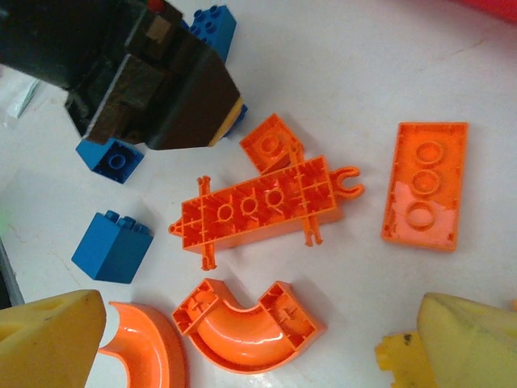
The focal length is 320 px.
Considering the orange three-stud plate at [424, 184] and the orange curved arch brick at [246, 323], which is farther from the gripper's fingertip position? orange three-stud plate
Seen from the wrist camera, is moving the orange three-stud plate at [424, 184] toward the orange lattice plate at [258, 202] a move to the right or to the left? left
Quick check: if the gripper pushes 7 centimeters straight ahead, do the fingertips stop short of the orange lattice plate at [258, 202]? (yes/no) Yes.
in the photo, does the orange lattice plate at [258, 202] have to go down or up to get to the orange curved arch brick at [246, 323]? down
